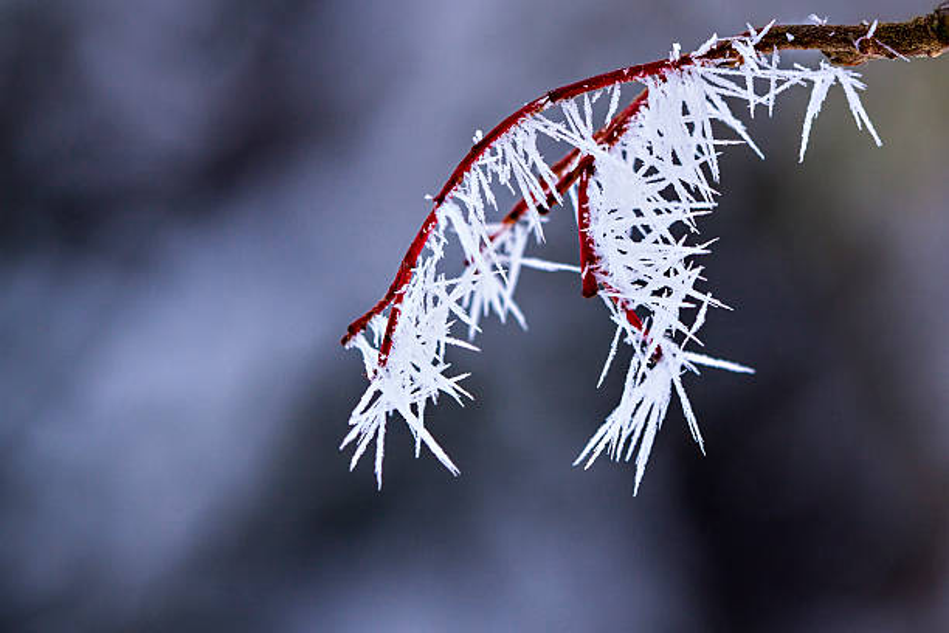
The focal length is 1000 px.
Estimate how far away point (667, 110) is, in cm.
10.7
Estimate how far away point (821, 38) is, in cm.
10.0
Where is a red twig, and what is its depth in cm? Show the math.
Position in the image: (465, 169)
Edge pixels: (345, 343), (683, 58)
Apparent size = sqrt((683 - 345)^2 + (343 - 58)^2) = 442 px
True size: about 4.7 cm
Distance = focal length * true size / apparent size = 1000 * 4.7 / 442 = 10.6 cm
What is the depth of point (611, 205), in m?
0.111
